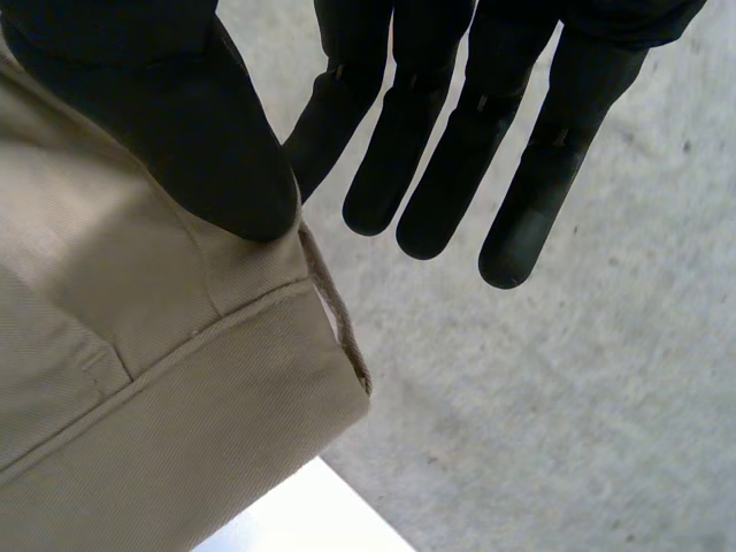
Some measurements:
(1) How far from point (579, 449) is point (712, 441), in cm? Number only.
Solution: 14.5
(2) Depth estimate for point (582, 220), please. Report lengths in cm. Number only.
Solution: 53.9
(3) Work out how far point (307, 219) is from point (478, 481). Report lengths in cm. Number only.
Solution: 40.7
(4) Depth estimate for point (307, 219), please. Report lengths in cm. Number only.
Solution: 60.8
